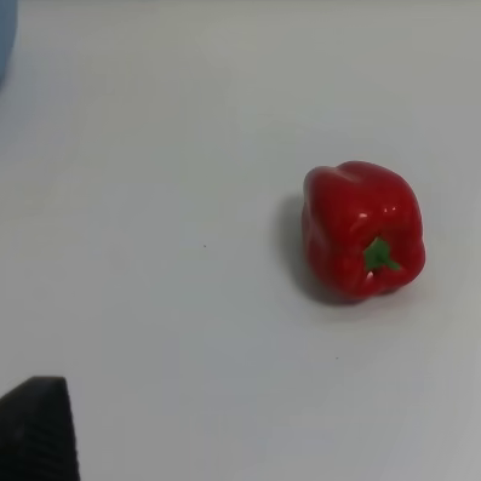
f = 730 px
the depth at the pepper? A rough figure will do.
About 424 millimetres.
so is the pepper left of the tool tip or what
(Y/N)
N
